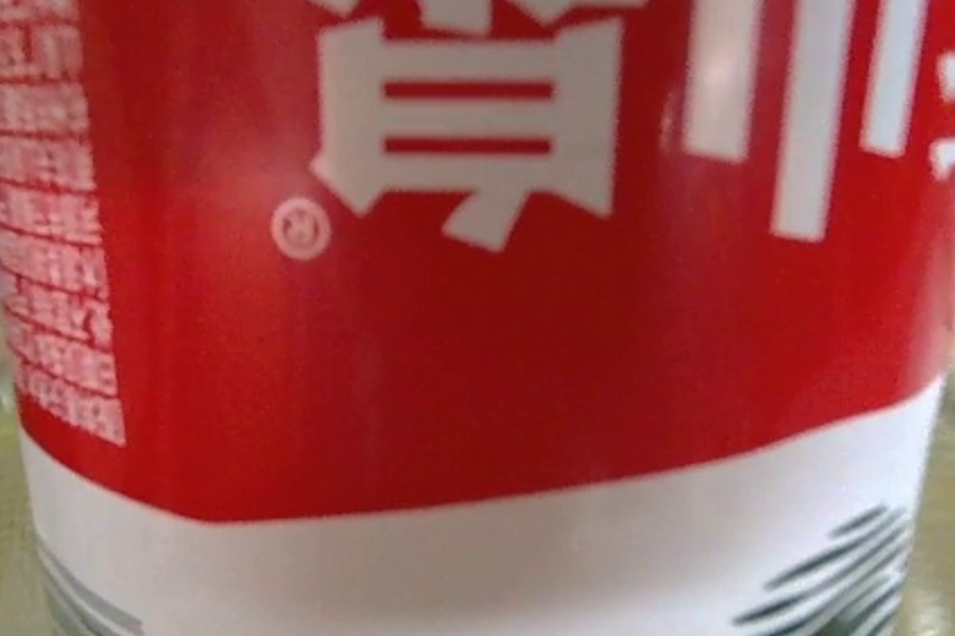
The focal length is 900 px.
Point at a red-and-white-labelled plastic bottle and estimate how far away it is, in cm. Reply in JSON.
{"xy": [478, 284], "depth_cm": 4.7}
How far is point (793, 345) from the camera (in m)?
0.051
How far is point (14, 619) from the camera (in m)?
0.216
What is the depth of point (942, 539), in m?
0.168
